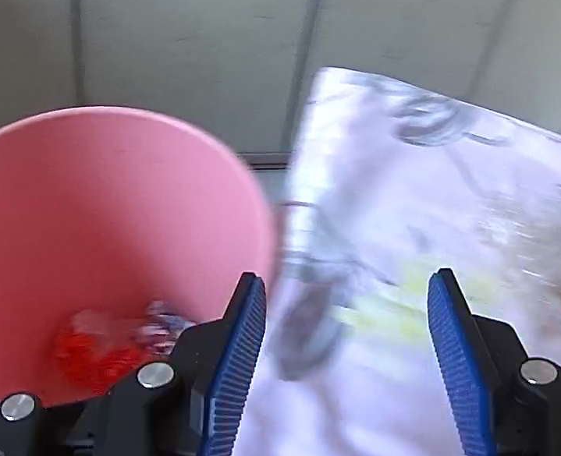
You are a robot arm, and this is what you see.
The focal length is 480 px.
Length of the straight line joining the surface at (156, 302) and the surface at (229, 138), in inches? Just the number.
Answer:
21.3
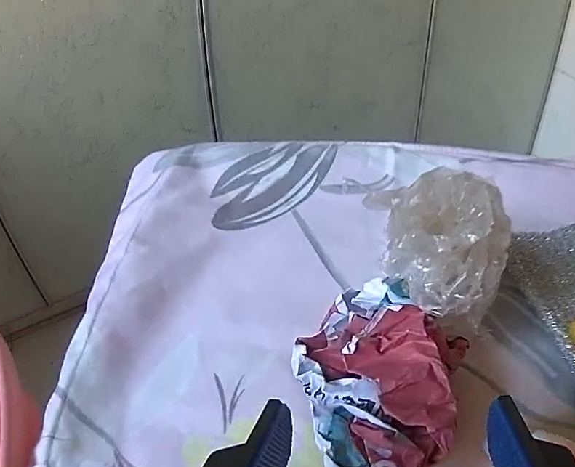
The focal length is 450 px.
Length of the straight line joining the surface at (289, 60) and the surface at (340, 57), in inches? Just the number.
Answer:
3.5
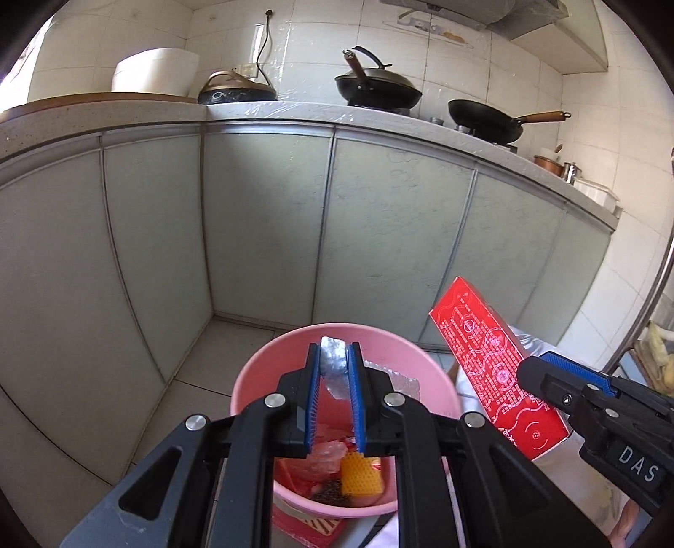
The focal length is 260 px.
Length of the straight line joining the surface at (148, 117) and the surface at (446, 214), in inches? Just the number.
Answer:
30.8
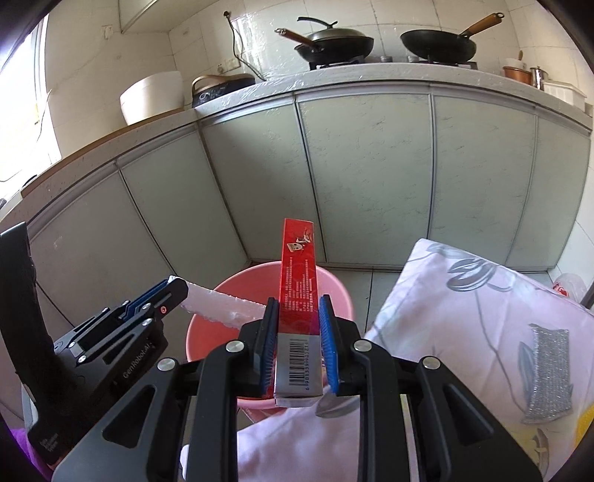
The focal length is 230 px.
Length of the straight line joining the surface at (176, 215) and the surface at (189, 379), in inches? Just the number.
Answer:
28.2
